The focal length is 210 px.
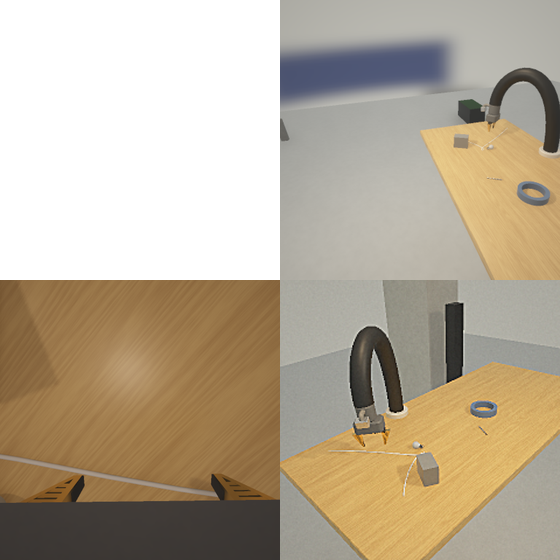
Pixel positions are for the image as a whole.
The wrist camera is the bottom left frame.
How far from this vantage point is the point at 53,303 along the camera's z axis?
140 mm

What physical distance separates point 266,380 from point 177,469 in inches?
3.30

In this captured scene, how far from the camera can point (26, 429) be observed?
6.28 inches

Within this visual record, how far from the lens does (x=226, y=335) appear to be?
13.1 centimetres

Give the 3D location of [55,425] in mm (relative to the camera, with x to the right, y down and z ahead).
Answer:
(-61, 4, 156)

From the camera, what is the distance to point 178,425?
5.73 inches

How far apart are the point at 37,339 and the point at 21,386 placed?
0.035 meters

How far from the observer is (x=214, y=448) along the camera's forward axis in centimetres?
14.6

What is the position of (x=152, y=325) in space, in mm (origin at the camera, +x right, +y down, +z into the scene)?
(8, -60, 136)

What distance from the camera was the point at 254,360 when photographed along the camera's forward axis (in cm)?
13.2

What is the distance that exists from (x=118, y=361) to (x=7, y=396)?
0.085 meters

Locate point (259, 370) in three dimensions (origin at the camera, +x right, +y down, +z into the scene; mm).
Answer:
(76, -32, 133)

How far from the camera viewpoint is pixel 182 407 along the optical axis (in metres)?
0.143

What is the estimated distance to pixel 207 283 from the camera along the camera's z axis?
5.02 inches

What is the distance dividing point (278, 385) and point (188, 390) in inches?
2.24

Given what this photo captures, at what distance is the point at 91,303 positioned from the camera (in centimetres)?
13.8
